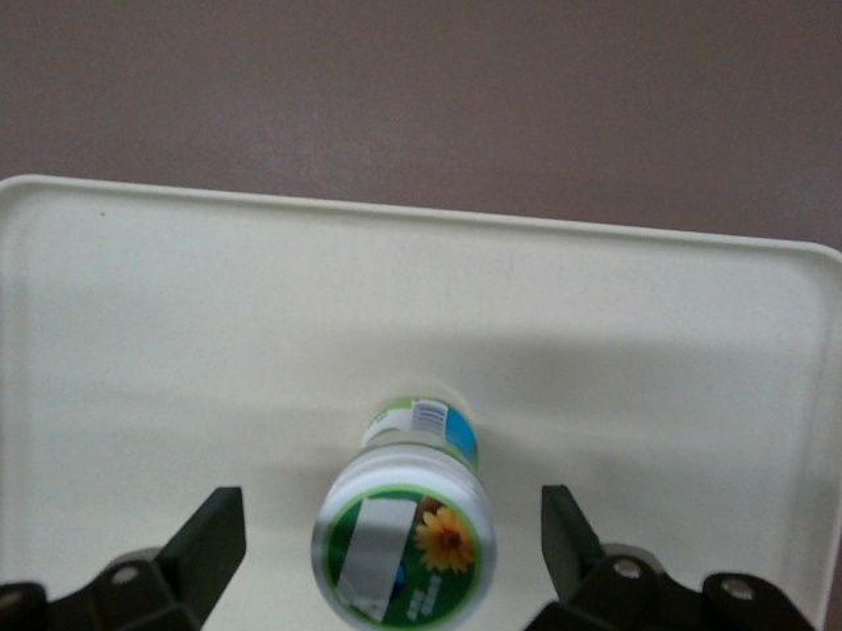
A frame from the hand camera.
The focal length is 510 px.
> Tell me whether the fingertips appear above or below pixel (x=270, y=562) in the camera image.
The fingertips appear above pixel (x=270, y=562) in the camera image.
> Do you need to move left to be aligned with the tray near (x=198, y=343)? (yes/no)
yes
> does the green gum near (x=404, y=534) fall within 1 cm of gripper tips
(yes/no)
no
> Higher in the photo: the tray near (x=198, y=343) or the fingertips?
The tray near (x=198, y=343) is higher in the photo.
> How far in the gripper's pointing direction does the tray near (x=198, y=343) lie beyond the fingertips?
Estimated 3 in.
